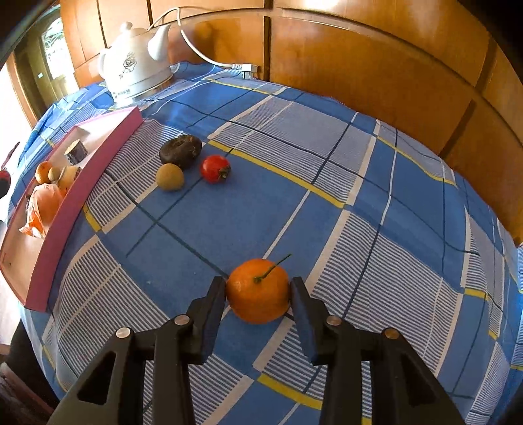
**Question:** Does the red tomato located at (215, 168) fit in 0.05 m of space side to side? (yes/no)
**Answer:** Yes.

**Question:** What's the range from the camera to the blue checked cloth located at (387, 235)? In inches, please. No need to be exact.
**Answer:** 6

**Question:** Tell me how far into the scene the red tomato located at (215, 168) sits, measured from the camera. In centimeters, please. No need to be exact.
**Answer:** 17

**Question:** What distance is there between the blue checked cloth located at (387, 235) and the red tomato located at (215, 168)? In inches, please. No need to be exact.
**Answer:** 7

